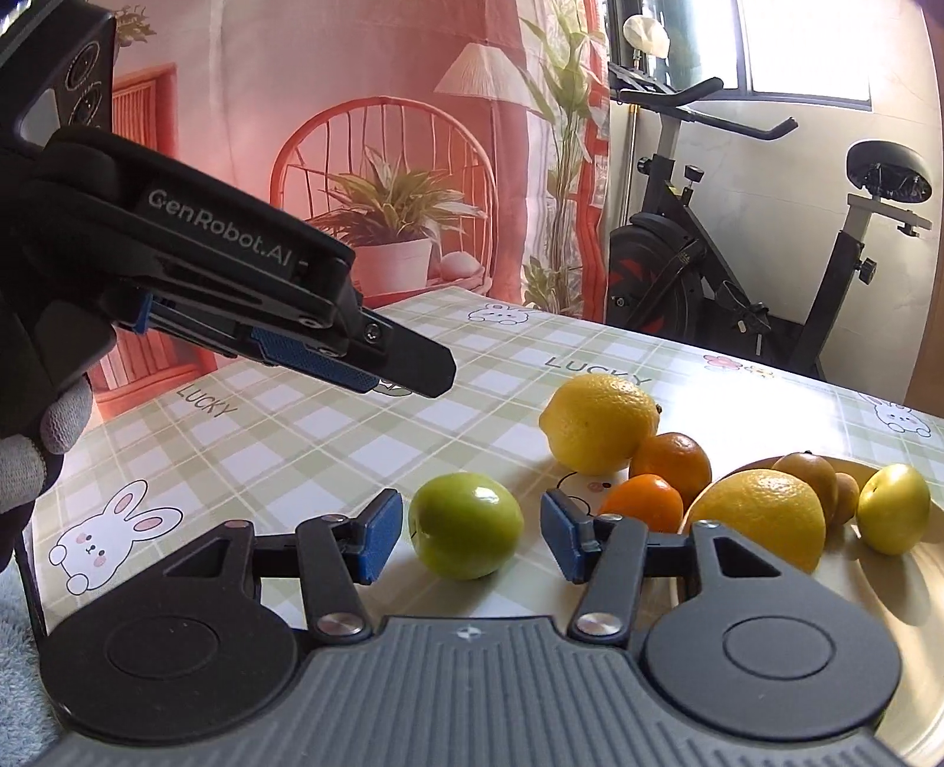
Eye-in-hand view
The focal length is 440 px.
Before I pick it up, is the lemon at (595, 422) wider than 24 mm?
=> yes
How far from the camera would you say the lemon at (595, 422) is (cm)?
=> Depth: 20.5 cm.
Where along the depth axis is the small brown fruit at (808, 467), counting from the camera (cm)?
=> The small brown fruit at (808, 467) sits about 15.5 cm away.
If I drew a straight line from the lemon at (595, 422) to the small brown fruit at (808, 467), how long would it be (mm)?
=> It's about 108 mm.
